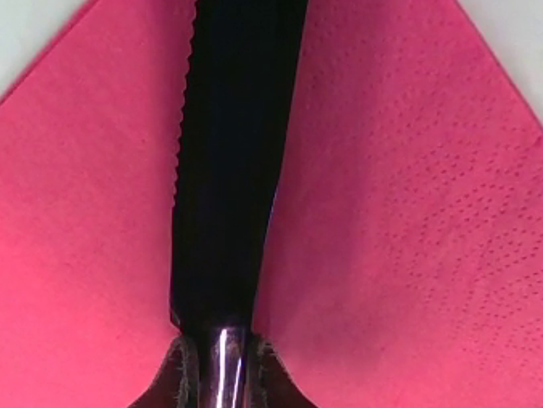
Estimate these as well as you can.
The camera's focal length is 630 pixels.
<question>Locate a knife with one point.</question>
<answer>(241, 134)</answer>
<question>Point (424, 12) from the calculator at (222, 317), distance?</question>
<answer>This image doesn't seem to have a calculator in it.</answer>
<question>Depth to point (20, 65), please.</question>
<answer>4.8 inches.</answer>
